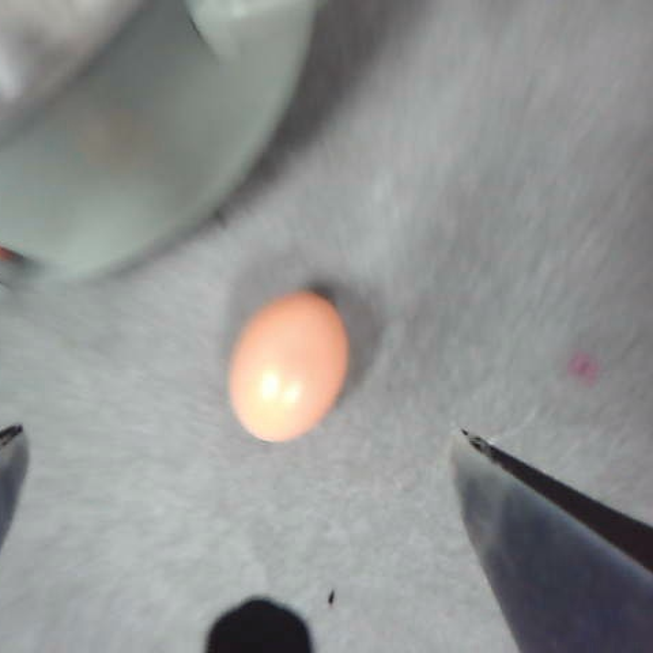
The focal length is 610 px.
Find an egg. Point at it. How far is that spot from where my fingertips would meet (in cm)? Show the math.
Where the fingertips would meet: at (251, 442), depth ≈ 13.4 cm
Egg: at (289, 365), depth ≈ 22.7 cm
Forward = object depth − fingertip depth = 22.7 − 13.4 = 9.3 cm
Right of the fingertips ≈ 1.4 cm
Down from the fingertips ≈ -1.1 cm
Distance = √(forward² + right² + down²) = √(9.3² + 1.4² + (-1.1)²) = 9.5 cm
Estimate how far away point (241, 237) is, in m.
0.27
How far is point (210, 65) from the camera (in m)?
0.18
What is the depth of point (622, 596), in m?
0.09
